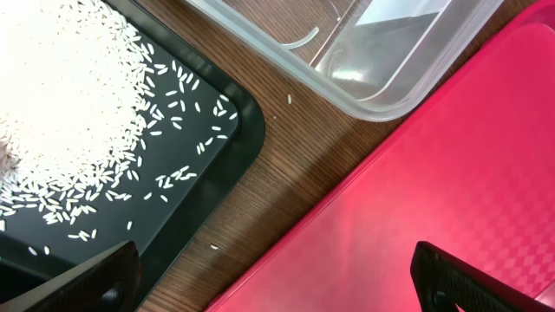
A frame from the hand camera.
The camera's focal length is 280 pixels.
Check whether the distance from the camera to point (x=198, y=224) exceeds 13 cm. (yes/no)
Yes
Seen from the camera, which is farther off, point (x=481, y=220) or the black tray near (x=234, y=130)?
point (x=481, y=220)
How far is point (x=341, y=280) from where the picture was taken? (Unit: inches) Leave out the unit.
9.3
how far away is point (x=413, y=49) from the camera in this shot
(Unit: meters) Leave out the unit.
0.194
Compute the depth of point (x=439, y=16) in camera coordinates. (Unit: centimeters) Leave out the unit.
19.2
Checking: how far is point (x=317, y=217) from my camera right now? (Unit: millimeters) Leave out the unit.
214
